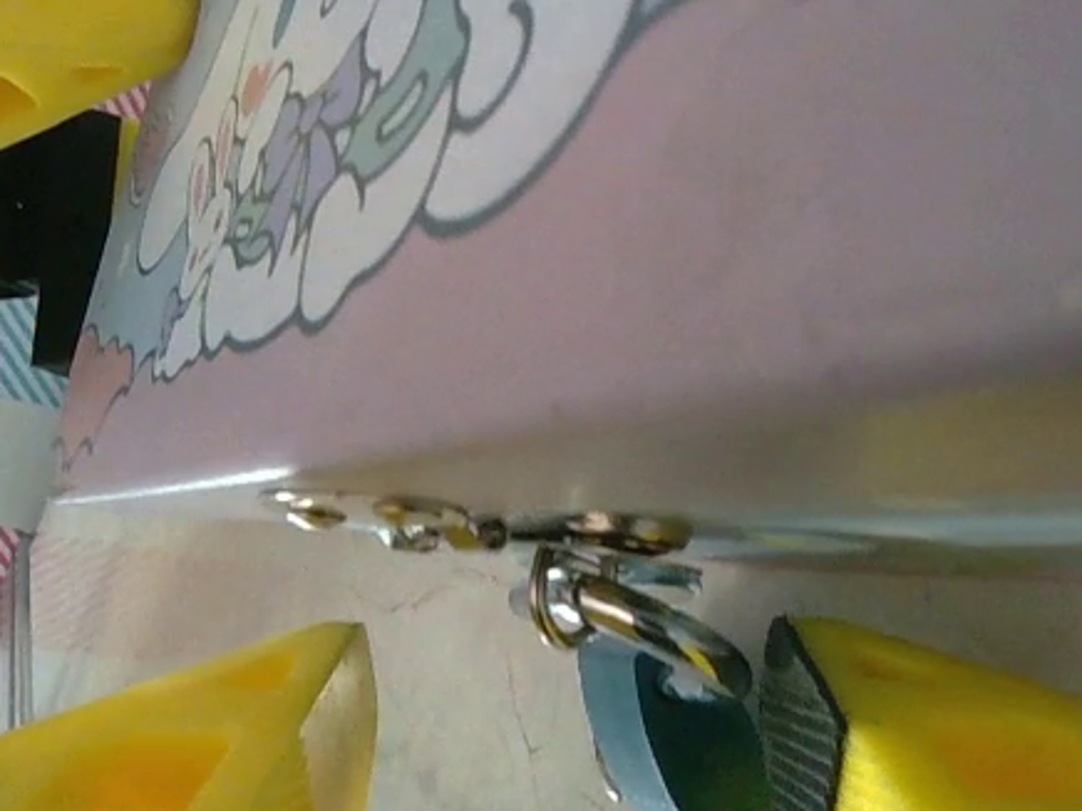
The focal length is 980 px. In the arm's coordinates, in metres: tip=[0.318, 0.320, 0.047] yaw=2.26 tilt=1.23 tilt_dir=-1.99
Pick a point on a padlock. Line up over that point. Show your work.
Padlock: at (678, 757)
Spot straight below the gripper: (657, 681)
Gap right in the picture ≈ -0.002 m
Gap up in the picture ≈ -0.007 m
Picture right, in the arm's axes = (cos(yaw), sin(yaw)) = (cos(2.26), sin(2.26)) = (-0.636, 0.772)
Picture up, in the arm's axes = (-sin(yaw), cos(yaw)) = (-0.772, -0.636)
Move = gap right × picture right + gap up × picture up = -0.002 × (-0.636, 0.772) + (-0.007) × (-0.772, -0.636) = (0.007, 0.003) m
New position = tip + move = (0.318, 0.320) + (0.007, 0.003) = (0.325, 0.323) m
Distance to move = √(0.007² + 0.003²) = 0.008 m
Lined up already (within 0.02 m)? 0.008 < 0.02, so yes
